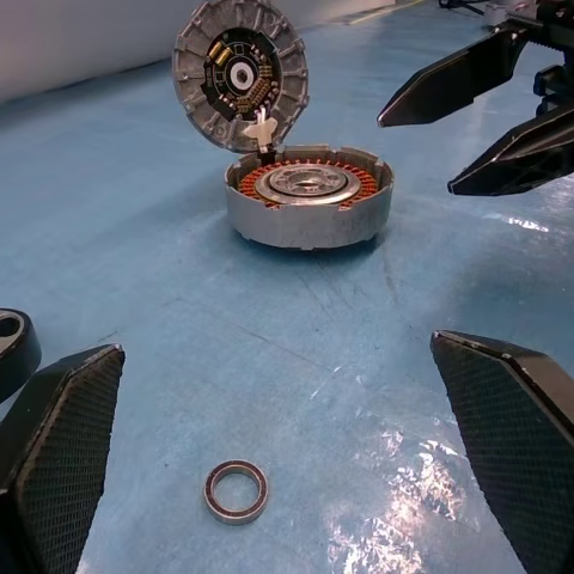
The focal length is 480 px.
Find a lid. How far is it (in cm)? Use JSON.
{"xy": [238, 53], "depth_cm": 28.5}
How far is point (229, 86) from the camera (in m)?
0.29
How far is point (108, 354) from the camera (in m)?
0.10
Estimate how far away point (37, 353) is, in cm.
18.3
